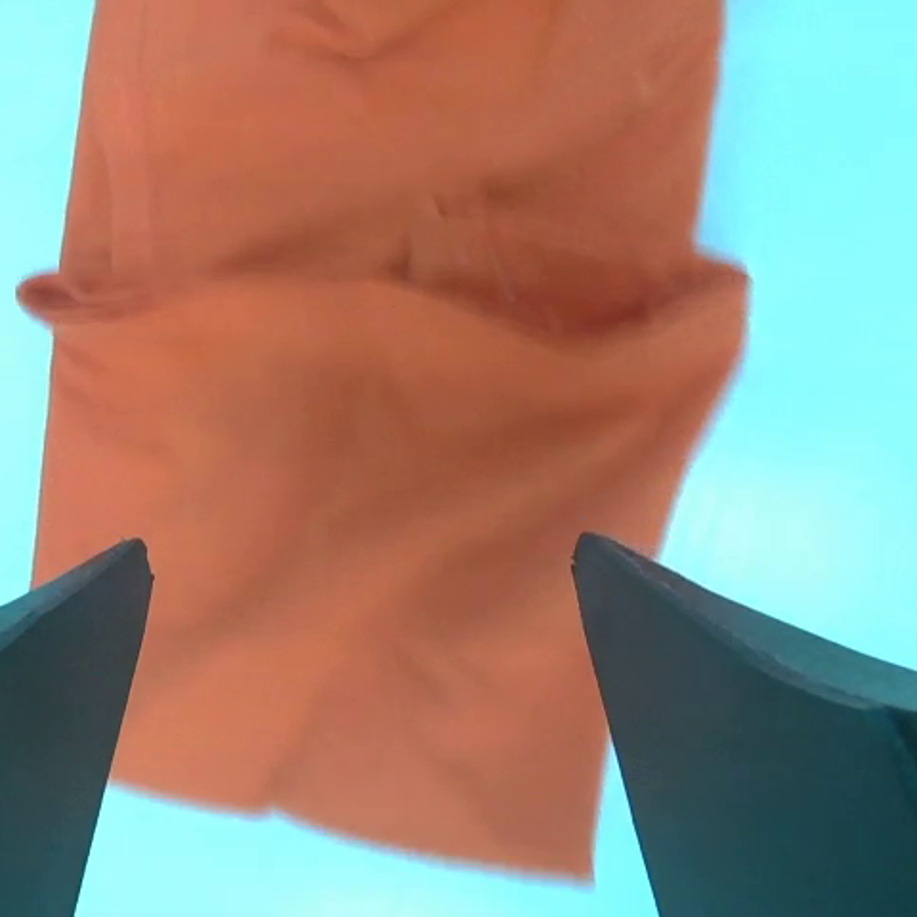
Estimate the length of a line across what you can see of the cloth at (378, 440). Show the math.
Physical size ≈ 22.0 cm
Edge pixels: (46, 440), (698, 440)
Size in the image = 698 − 46 = 652 px
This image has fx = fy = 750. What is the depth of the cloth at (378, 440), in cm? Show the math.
Depth = focal length × physical size ÷ size in the image = 750 × 22.0 ÷ 652 = 25.3 cm
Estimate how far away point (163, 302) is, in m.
0.248
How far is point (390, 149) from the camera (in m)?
0.238
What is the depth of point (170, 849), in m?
0.289
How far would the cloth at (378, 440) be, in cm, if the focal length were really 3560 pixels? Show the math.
Depth = focal length × physical size ÷ size in the image = 3560 × 22.0 ÷ 652 = 120.1 cm
